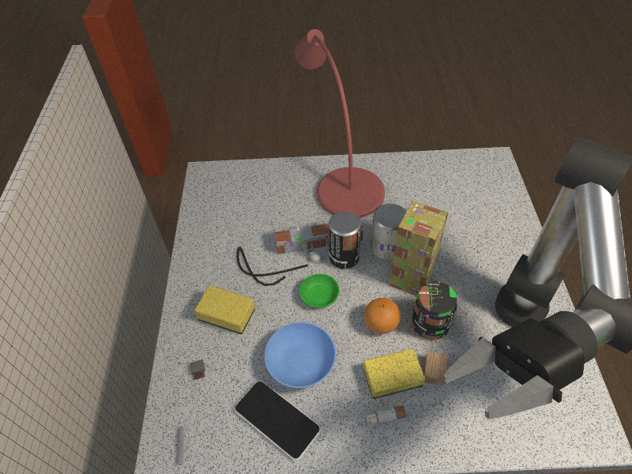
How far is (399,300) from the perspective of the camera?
1078mm

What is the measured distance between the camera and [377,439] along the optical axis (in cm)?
90.4

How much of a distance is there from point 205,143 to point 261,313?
6.225 ft

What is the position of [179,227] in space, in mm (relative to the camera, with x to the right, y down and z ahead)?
(-320, -21, 1222)

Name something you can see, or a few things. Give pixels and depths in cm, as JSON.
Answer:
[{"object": "phone", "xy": [277, 420], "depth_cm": 92.1}, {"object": "sponge", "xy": [225, 309], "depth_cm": 103.3}, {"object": "battery", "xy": [385, 415], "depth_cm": 90.9}, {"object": "jar", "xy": [434, 310], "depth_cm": 94.3}]

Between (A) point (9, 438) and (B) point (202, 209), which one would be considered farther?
(B) point (202, 209)

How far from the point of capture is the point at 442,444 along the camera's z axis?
0.895m

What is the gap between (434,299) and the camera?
0.957 meters

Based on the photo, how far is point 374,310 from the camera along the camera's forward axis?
996 mm

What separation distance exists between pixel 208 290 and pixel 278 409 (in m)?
0.282

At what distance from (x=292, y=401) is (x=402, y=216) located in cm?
42.9

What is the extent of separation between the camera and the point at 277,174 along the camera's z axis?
52.08 inches

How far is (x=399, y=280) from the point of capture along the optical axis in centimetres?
107.0

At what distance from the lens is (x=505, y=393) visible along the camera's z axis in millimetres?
947

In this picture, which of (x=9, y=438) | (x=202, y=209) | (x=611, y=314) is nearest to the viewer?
(x=611, y=314)

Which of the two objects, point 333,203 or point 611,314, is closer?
point 611,314

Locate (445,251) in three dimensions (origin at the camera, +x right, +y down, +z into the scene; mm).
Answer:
(286, 32, 1154)

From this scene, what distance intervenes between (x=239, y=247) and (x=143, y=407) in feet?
1.814
